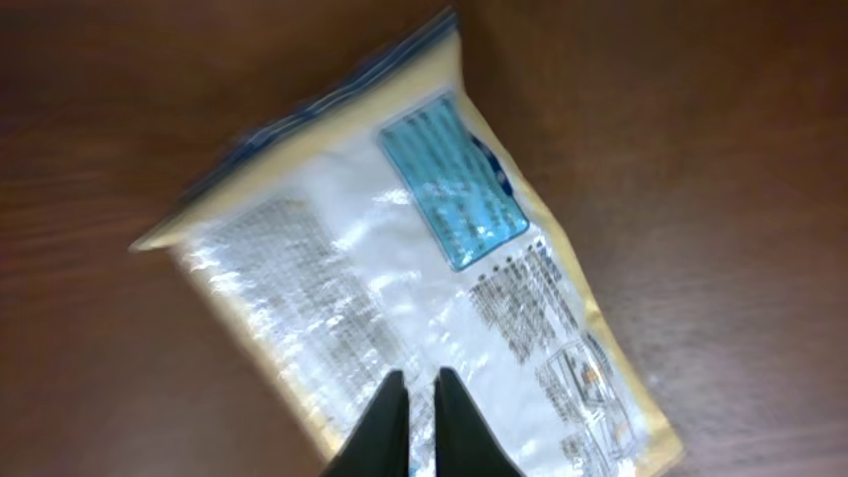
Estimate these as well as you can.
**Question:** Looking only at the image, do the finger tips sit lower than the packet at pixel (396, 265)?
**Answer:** Yes

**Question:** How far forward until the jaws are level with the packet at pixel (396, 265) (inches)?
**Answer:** 3

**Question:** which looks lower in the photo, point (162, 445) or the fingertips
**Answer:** Point (162, 445)

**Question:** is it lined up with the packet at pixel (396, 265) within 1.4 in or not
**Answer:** Yes

